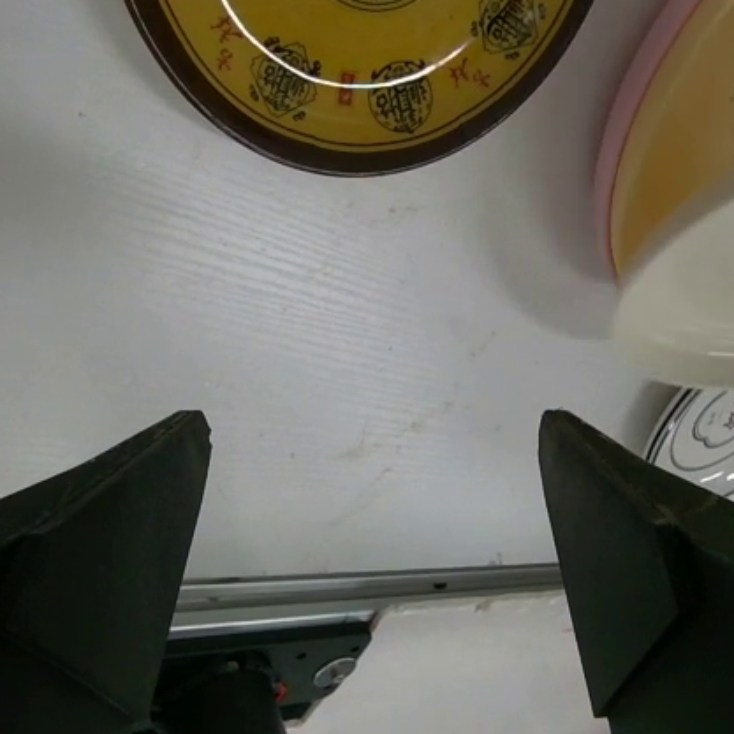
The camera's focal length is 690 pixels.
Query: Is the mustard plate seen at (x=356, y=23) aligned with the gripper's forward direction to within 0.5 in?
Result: No.
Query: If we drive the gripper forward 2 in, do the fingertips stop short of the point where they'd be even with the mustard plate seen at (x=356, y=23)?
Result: Yes.
